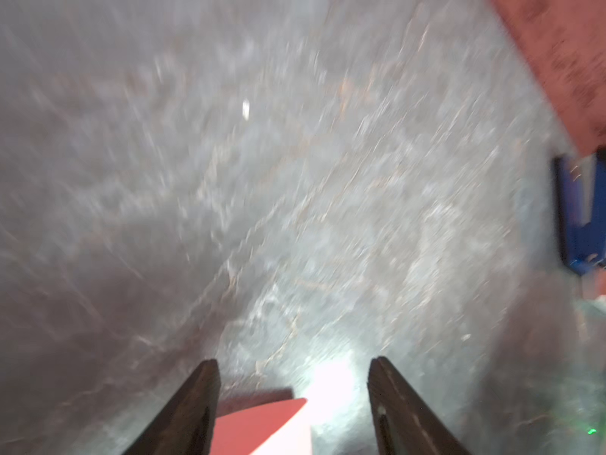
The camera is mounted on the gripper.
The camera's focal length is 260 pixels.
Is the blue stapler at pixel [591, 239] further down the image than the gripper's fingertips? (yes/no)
no

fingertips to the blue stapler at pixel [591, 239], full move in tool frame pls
right by 33.4 cm / down by 5.4 cm / forward by 18.6 cm

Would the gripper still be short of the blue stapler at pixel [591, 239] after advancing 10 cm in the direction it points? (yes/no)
yes

